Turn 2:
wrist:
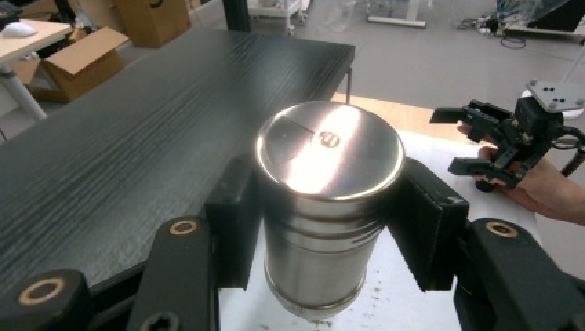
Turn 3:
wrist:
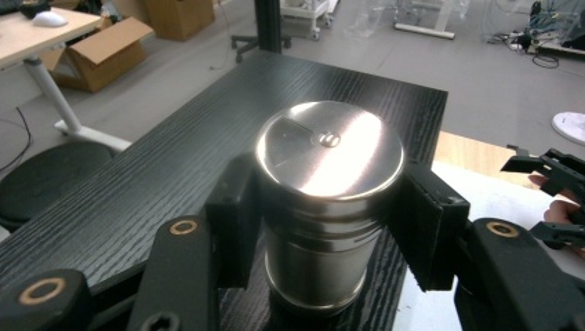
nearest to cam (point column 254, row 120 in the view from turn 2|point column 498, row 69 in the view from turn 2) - Point column 254, row 120 in the view from turn 2
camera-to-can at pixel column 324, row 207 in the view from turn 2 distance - 0.062 meters
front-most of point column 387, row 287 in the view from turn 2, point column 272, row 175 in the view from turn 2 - Point column 272, row 175 in the view from turn 2
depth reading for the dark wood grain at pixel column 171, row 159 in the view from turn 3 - 0.202 meters
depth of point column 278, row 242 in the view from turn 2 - 0.080 meters
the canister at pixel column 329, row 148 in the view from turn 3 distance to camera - 0.070 meters
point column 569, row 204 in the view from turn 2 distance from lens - 0.381 meters
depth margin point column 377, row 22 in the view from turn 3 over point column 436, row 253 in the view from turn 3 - 2.475 meters
